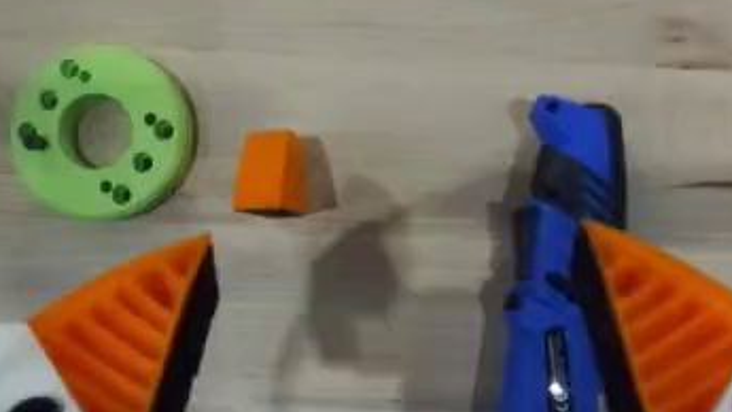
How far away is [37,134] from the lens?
39.0 cm

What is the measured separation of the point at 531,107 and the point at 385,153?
0.258 ft

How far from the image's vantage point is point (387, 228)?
39.8cm

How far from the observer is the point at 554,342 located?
348 mm

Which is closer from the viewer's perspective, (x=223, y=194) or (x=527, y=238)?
(x=527, y=238)

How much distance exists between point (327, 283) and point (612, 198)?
14.6 cm

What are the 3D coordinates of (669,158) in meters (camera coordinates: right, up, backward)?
(0.154, 0.024, -0.392)

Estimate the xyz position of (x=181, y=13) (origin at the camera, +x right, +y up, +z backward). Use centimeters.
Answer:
(-9.7, 10.1, -40.9)

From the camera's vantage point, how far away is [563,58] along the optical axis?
0.40 m

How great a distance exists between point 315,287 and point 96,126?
14.2 centimetres

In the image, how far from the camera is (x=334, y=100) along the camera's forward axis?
0.40 meters

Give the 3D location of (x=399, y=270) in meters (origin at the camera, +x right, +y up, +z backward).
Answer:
(0.017, -0.033, -0.396)

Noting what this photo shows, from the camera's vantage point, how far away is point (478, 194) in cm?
39.6

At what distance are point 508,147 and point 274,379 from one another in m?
0.17

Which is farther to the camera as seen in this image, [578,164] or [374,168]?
[374,168]

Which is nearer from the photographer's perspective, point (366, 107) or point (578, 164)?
point (578, 164)

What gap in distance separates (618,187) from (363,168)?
0.13 meters

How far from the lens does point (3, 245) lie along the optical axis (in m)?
0.41

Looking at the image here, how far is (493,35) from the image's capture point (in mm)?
400

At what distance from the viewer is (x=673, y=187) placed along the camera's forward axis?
391 millimetres
